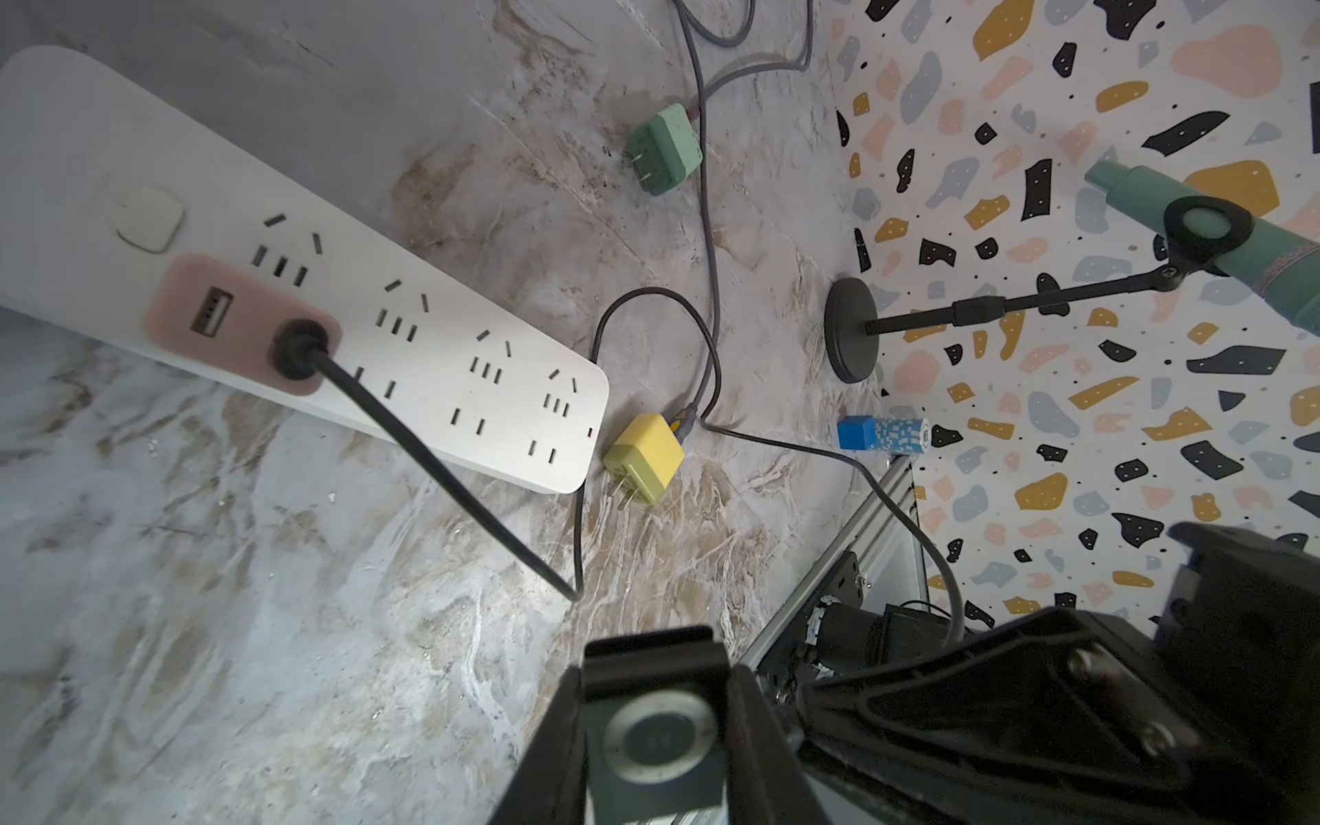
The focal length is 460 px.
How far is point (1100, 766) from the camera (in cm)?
10.2
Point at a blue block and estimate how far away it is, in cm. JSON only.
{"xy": [859, 425], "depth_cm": 53.8}
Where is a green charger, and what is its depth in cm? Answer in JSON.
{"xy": [662, 147], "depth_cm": 31.4}
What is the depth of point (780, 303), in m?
0.460
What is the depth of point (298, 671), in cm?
20.0
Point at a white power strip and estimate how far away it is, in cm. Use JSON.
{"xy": [107, 159], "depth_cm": 14.5}
